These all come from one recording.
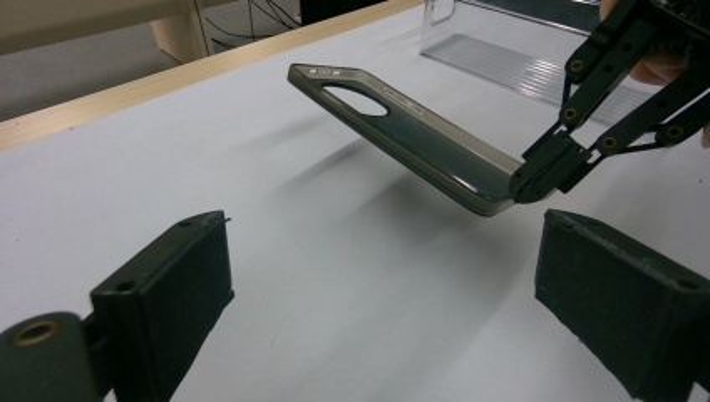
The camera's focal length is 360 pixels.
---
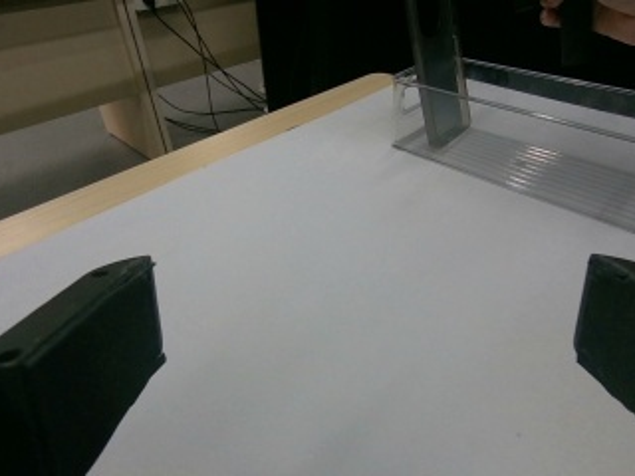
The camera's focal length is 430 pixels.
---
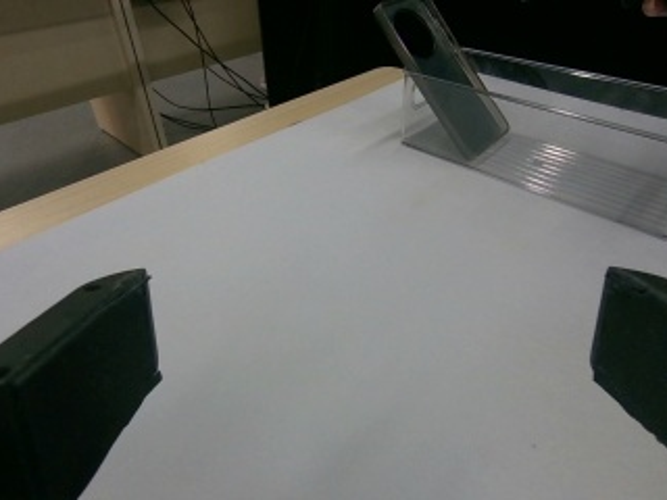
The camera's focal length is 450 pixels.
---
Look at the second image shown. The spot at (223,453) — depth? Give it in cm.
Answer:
roughly 21.3 cm
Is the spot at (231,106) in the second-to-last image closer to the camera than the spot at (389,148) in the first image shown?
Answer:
nope
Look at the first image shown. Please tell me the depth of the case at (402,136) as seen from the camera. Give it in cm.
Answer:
roughly 21.2 cm
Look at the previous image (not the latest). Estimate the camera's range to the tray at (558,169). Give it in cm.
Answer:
roughly 38.6 cm
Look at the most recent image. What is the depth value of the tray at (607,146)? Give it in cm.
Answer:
roughly 33.1 cm
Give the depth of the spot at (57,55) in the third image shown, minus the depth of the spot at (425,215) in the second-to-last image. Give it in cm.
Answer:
102.1 cm
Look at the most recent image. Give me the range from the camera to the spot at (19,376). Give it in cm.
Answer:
roughly 5.5 cm
